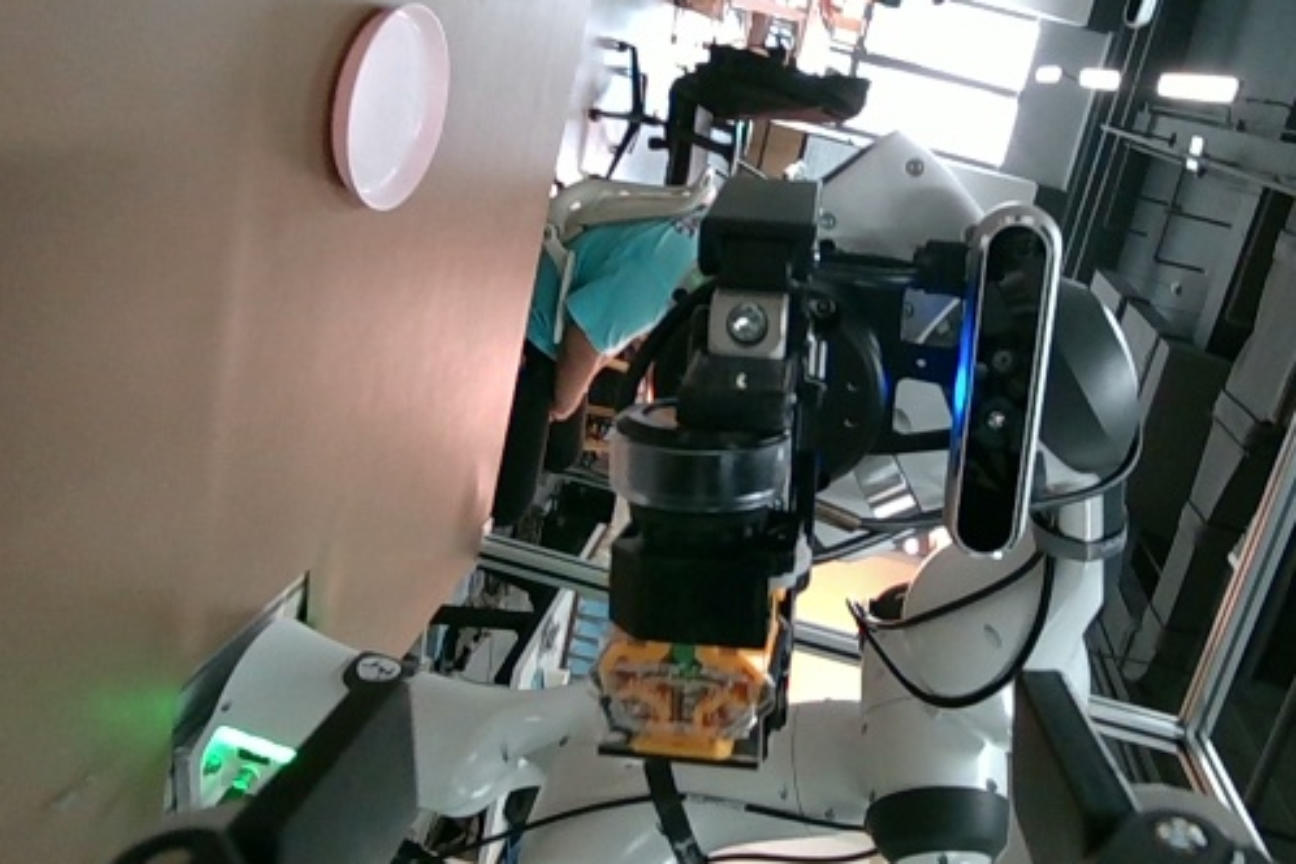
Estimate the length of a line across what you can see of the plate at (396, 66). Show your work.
Actual size: about 17.5 cm
Edges: (373, 206), (406, 6)
Size in pixels = sqrt((406 - 373)^2 + (206 - 6)^2) = 203 px
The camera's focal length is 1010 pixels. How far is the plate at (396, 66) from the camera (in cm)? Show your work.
Distance from the camera = focal length * actual size / size in pixels = 1010 * 17.5 / 203 = 87.1 cm
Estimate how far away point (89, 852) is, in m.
0.730
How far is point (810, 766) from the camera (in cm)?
79.6
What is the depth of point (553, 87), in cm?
133.3
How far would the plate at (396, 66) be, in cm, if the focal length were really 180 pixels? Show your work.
Distance from the camera = focal length * actual size / size in pixels = 180 * 17.5 / 203 = 15.5 cm
